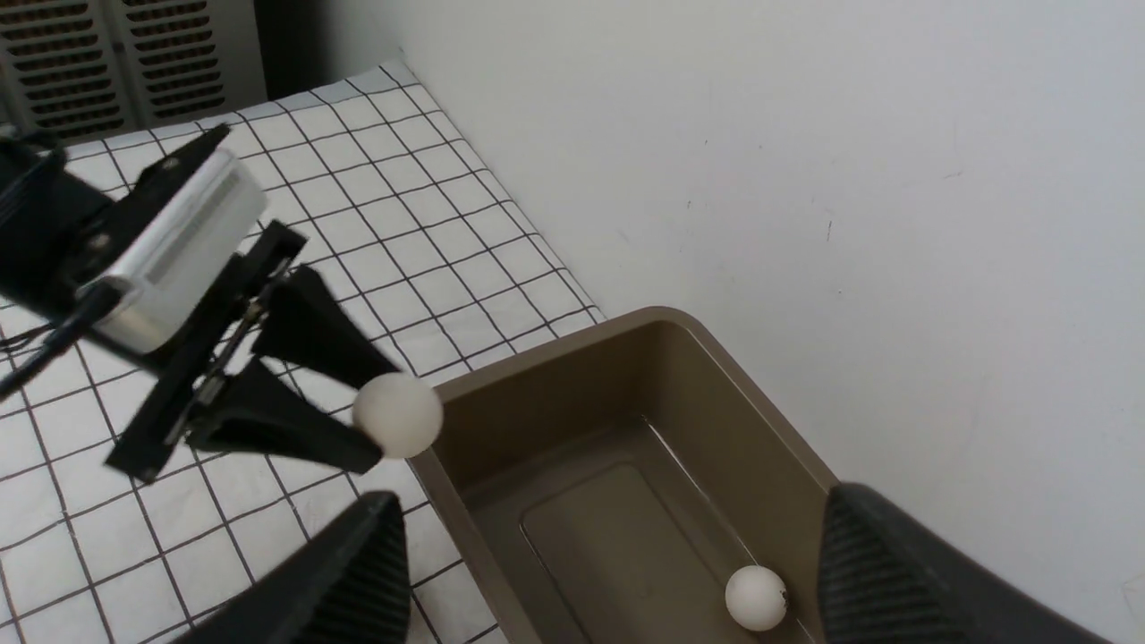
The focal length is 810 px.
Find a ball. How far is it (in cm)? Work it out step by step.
Pixel: (395, 412)
Edges: (368, 382), (430, 444)
Size in pixels = √((430 − 368)² + (444 − 382)²) = 88 px
Physical size ≈ 4.0 cm
Depth = focal length × physical size ÷ size in pixels = 810 × 4.0 ÷ 88 = 36.8 cm
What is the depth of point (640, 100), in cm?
56.7
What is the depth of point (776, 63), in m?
0.454
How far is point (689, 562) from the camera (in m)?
0.561
